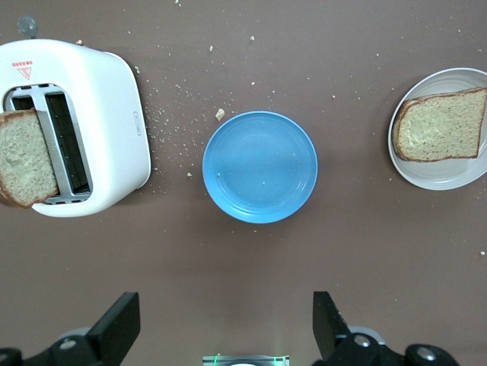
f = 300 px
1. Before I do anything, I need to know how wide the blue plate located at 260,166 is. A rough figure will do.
20 centimetres
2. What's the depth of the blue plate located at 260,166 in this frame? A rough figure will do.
53 centimetres
